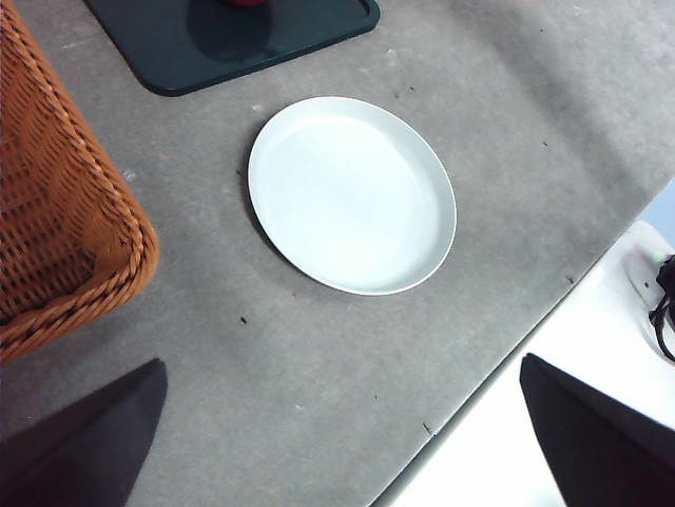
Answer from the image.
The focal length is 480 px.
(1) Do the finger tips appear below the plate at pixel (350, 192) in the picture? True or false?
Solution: True.
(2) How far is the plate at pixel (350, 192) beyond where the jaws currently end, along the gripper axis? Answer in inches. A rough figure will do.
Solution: Still 12 inches.
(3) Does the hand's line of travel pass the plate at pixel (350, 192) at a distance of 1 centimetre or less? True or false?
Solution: False
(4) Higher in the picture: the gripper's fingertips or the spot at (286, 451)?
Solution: In the picture, the gripper's fingertips appear higher than the spot at (286, 451).
